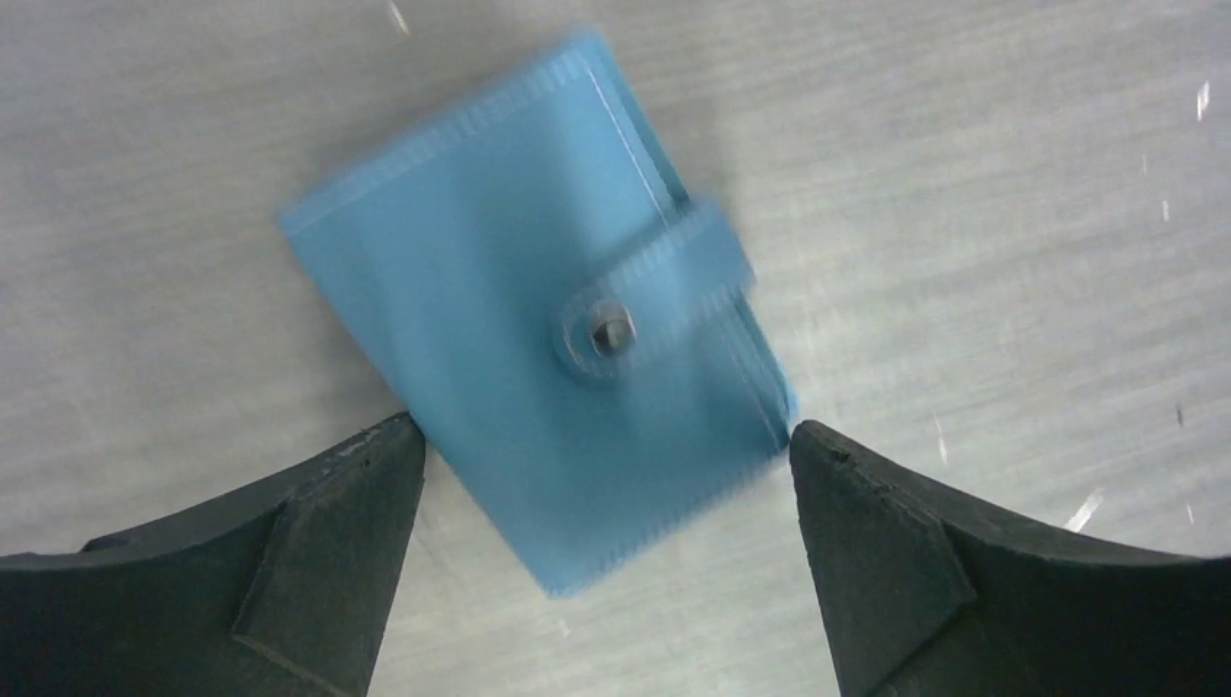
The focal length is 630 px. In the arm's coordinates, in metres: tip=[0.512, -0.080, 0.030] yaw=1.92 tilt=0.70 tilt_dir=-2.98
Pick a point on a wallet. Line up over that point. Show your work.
Wallet: pixel (527, 272)
Spot straight below the gripper: (604, 427)
Gap right in the image ~ -0.017 m
Gap up in the image ~ 0.037 m
Image right, in the arm's axes = (cos(yaw), sin(yaw)) = (cos(1.92), sin(1.92)) = (-0.342, 0.940)
Image up, in the arm's axes = (-sin(yaw), cos(yaw)) = (-0.940, -0.342)
Move = gap right * image right + gap up * image up = -0.017 * (-0.342, 0.940) + 0.037 * (-0.940, -0.342) = (-0.029, -0.029) m
New position = tip + move = (0.512, -0.080) + (-0.029, -0.029) = (0.483, -0.109) m
Distance to move = sqrt((-0.029)**2 + (-0.029)**2) = 0.041 m
Already lined up (within 0.02 m)? 0.041 >= 0.02, so no
